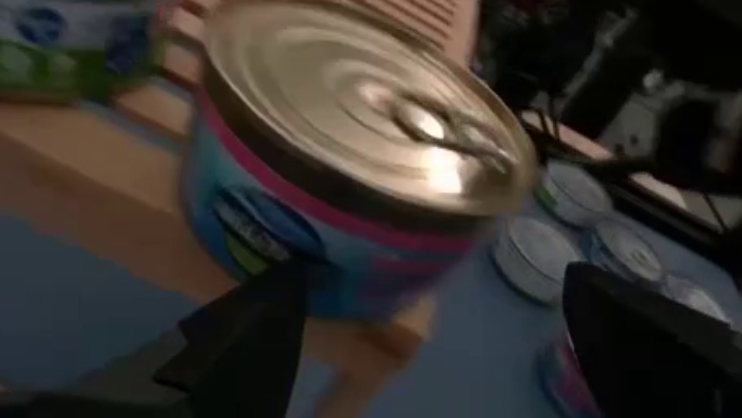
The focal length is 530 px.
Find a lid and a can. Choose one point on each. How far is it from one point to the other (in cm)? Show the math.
Lid: pixel (353, 93), depth: about 12.0 cm
Can: pixel (361, 165), depth: about 10.2 cm
Offset across the image: about 1.8 cm
Depth offset = 12.0 - 10.2 = 1.8 cm
Distance = sqrt(offset across the image^2 + depth offset^2) = sqrt(1.8^2 + 1.8^2) = 2.5 cm
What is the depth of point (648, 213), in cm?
69.1
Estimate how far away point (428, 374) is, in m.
0.35
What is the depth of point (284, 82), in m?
0.11
